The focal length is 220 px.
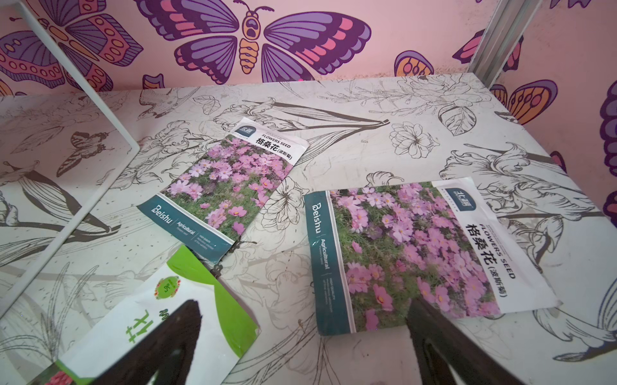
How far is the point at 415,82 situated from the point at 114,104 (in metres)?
0.51

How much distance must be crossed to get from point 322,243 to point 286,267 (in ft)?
0.12

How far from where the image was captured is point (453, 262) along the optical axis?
173mm

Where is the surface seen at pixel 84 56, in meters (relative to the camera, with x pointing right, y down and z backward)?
(-0.403, -0.229, -0.398)

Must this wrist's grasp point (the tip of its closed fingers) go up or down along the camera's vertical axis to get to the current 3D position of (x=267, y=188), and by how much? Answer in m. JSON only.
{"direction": "up", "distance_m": 0.052}

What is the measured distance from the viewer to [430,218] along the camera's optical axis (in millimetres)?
196

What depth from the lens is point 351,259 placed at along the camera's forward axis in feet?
0.58

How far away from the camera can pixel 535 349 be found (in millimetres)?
143

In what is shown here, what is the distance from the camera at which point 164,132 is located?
12.48 inches

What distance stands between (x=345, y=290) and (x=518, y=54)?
1.418ft

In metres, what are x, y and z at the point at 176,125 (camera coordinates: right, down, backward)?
(-0.190, -0.090, -0.325)

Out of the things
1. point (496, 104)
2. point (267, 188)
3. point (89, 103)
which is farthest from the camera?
point (89, 103)

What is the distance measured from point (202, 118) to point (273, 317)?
286 mm

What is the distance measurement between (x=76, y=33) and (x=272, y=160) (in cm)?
43.4

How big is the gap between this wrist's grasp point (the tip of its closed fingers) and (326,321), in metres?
0.07

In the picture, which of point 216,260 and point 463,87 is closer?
point 216,260

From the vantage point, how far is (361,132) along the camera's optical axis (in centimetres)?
28.7

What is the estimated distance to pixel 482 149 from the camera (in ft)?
0.83

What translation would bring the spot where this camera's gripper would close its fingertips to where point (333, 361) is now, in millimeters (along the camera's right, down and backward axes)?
(20, 58, -51)

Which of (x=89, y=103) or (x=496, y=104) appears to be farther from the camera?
(x=89, y=103)

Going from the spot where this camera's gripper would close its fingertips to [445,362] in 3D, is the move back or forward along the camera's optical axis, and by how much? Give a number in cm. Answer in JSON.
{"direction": "back", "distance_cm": 2.3}

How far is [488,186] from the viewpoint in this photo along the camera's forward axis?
0.22 m

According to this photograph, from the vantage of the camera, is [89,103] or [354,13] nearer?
[354,13]

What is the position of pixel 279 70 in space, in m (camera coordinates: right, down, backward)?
(-0.044, -0.207, -0.404)

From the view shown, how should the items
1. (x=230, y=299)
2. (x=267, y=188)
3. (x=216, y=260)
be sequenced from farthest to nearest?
(x=267, y=188) > (x=216, y=260) > (x=230, y=299)

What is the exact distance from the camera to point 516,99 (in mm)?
336

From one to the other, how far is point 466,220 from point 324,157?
0.503 feet
